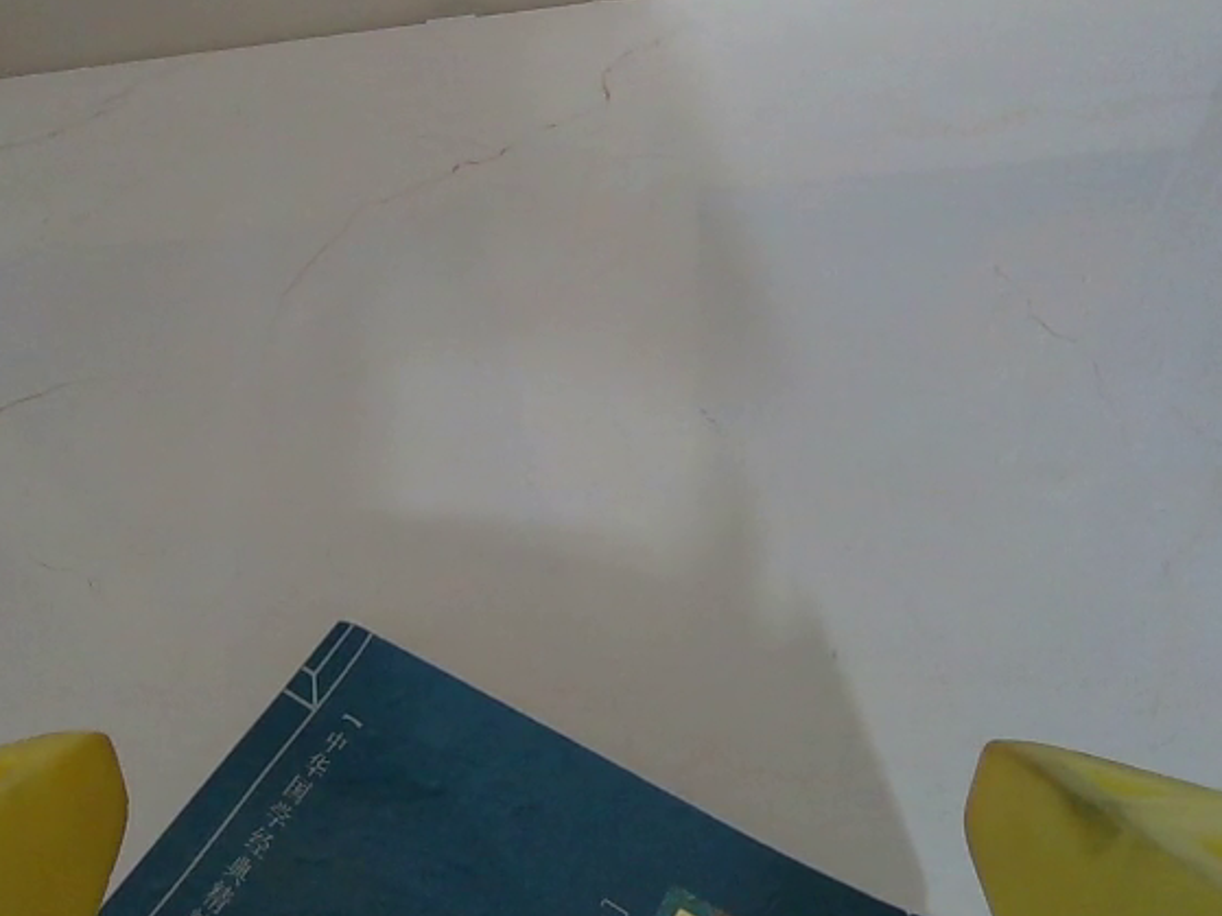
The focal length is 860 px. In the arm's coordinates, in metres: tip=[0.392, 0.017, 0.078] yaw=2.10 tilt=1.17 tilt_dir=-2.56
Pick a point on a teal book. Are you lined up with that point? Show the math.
Teal book: pixel (499, 868)
Going straight down, the gripper lands at: (588, 900)
Gap right in the image ≈ -0.015 m
Gap up in the image ≈ 0.006 m
Image right, in the arm's axes = (cos(yaw), sin(yaw)) = (cos(2.10), sin(2.10)) = (-0.505, 0.863)
Image up, in the arm's axes = (-sin(yaw), cos(yaw)) = (-0.863, -0.505)
Move = gap right × image right + gap up × image up = -0.015 × (-0.505, 0.863) + 0.006 × (-0.863, -0.505) = (0.002, -0.016) m
Target = tip + move = (0.392, 0.017) + (0.002, -0.016) = (0.394, 0.001) m
Distance to move = √(0.002² + (-0.016)²) = 0.016 m
Lined up (within 0.02 m)? 0.016 < 0.02, so yes
